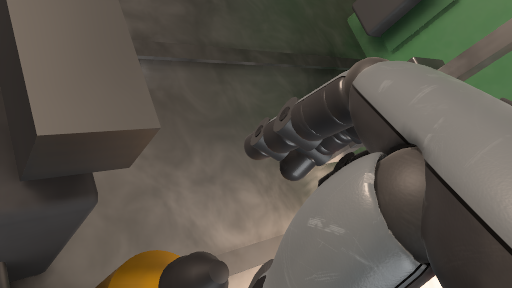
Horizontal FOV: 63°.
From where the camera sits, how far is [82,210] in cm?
23.4

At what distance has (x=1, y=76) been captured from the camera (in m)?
0.23

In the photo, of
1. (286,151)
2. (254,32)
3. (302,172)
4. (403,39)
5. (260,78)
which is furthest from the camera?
(403,39)

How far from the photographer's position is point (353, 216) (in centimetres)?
8.5

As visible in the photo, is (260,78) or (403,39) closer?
(260,78)

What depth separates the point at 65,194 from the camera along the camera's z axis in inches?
8.91

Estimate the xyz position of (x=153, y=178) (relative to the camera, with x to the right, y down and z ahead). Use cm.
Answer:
(-11.0, 3.7, 44.6)

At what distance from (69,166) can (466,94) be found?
198 millimetres

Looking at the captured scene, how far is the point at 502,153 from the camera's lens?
6.8 centimetres

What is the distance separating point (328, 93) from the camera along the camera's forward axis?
146 millimetres

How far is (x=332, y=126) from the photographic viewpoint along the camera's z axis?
0.15 meters

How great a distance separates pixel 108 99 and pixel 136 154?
4.2 centimetres

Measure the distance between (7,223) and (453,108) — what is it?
0.21 meters

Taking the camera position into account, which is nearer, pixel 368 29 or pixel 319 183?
pixel 319 183

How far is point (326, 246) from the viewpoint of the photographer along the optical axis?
8.9 centimetres

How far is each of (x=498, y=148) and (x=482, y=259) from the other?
2.0 centimetres

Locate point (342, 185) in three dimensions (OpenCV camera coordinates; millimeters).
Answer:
(19, 9, 90)

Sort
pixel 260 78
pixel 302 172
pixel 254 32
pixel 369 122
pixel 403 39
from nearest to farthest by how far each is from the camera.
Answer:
pixel 369 122, pixel 302 172, pixel 260 78, pixel 254 32, pixel 403 39

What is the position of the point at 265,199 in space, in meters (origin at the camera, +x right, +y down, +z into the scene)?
(0.012, 0.070, 0.520)

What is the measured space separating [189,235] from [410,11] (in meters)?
0.60

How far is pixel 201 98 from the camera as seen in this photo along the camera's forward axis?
0.54m

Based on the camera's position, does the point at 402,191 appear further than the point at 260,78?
No

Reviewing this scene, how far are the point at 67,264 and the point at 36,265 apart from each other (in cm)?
5.4
